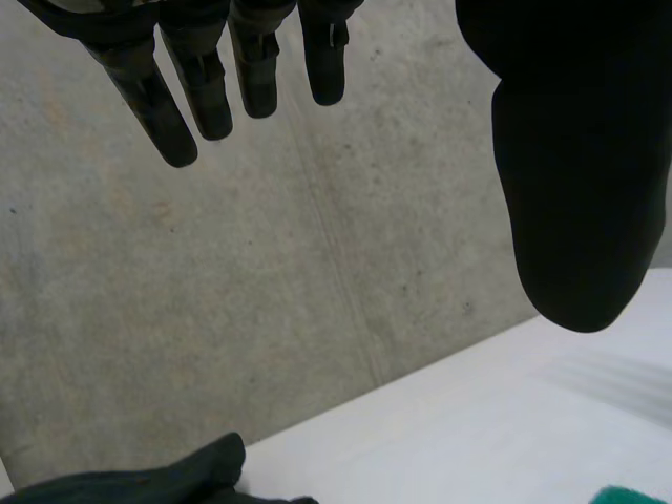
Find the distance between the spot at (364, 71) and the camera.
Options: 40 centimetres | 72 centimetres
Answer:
72 centimetres
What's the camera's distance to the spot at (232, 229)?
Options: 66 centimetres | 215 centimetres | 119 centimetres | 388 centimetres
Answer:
66 centimetres
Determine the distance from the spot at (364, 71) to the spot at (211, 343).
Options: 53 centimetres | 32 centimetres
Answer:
53 centimetres
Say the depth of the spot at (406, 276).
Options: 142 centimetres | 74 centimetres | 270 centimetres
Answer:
74 centimetres
